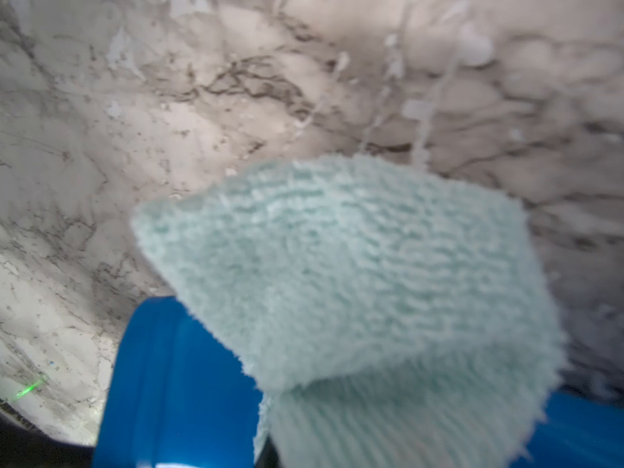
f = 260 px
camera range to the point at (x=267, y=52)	3 inches
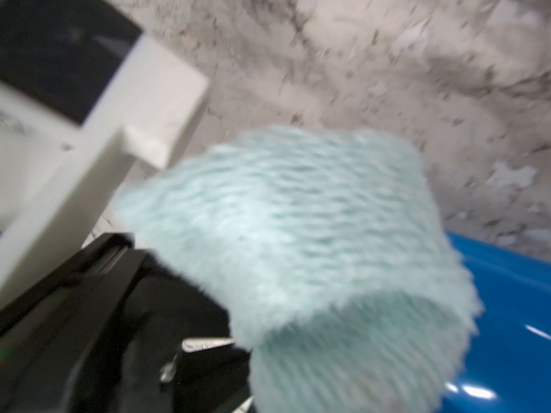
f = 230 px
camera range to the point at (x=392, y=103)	4 inches
